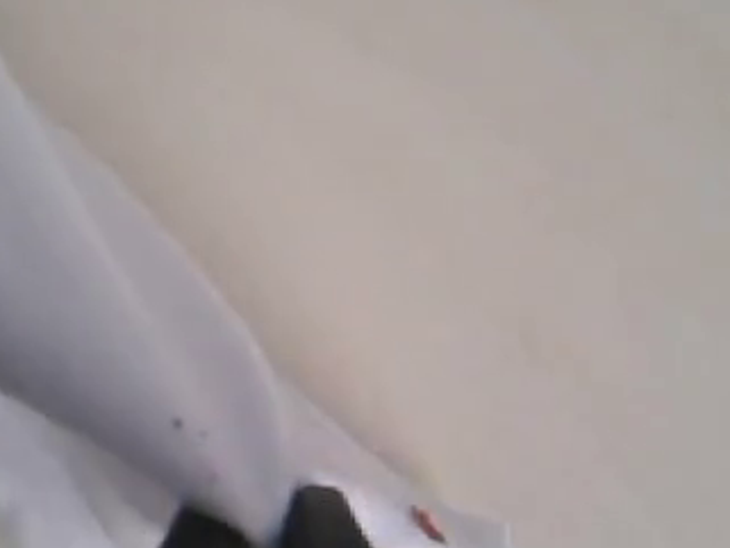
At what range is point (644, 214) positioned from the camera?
0.319 m

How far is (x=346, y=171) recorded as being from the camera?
12.39 inches

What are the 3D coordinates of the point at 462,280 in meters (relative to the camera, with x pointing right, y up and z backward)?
(0.027, -0.002, -0.311)

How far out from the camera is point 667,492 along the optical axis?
1.001 feet

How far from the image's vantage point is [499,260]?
1.028ft

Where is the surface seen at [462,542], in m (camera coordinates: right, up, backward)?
(0.025, -0.070, -0.299)

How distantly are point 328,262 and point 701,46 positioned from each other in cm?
12.3

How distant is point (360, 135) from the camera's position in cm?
31.7

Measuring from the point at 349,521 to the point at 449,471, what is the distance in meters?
0.200

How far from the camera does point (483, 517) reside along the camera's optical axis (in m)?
0.300

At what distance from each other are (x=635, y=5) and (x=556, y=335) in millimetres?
99

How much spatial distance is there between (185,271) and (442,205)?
0.074 m

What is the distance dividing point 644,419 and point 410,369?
63 mm

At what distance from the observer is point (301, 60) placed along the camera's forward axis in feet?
1.048

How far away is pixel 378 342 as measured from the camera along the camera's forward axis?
0.306 meters

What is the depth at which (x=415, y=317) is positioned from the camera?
0.309 m

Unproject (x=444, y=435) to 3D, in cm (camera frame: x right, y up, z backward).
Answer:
(2.1, -4.3, -30.3)
